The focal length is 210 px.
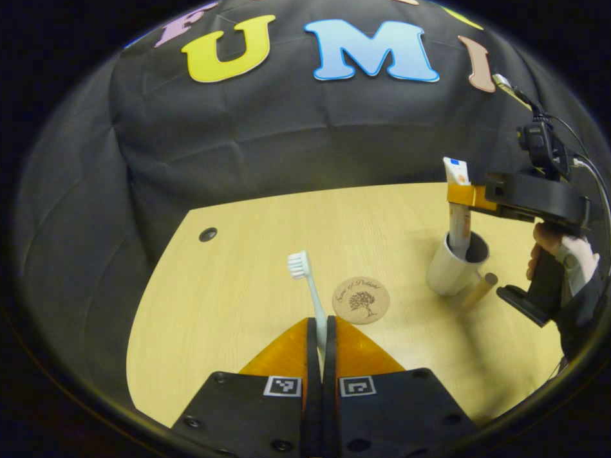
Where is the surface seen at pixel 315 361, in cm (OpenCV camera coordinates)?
(0.3, 7.0, 7.8)

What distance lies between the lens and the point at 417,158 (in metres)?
0.649

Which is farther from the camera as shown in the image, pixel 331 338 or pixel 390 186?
pixel 390 186

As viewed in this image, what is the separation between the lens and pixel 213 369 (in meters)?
0.261

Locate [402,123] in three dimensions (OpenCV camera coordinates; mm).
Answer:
(326, -422, 574)

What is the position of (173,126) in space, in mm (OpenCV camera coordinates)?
(-553, -480, 619)

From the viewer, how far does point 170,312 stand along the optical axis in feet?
1.217

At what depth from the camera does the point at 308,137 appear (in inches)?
25.63

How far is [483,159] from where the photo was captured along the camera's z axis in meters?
0.586

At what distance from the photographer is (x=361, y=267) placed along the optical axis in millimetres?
398

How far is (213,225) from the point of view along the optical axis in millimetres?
613

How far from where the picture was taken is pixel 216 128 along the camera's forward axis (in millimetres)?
637

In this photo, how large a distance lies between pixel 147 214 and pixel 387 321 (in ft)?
3.942

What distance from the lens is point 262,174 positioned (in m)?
0.749

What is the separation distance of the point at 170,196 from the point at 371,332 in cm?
101.0

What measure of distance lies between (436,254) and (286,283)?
11.43 inches

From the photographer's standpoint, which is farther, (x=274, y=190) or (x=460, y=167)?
(x=274, y=190)

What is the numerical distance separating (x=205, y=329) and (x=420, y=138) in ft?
2.957

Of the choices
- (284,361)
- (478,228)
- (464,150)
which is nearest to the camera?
(284,361)

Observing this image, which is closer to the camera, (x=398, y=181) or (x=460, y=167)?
(x=460, y=167)

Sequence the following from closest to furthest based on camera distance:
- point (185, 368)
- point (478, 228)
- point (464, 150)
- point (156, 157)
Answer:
point (185, 368) < point (478, 228) < point (464, 150) < point (156, 157)

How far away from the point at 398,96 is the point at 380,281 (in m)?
0.666

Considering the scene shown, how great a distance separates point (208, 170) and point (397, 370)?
2.891ft
